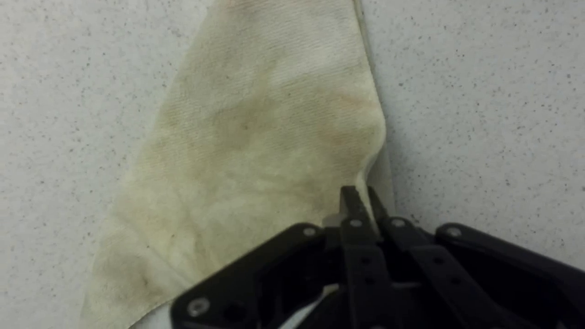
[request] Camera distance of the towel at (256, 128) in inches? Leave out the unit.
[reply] 9.0
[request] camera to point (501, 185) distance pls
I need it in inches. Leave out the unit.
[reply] 9.0
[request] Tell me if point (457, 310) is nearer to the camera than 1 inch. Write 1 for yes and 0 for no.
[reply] 0
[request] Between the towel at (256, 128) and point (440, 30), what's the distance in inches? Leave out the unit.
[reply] 5.2
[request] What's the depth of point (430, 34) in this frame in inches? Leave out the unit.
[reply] 8.3
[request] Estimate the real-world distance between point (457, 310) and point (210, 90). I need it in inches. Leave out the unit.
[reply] 7.6
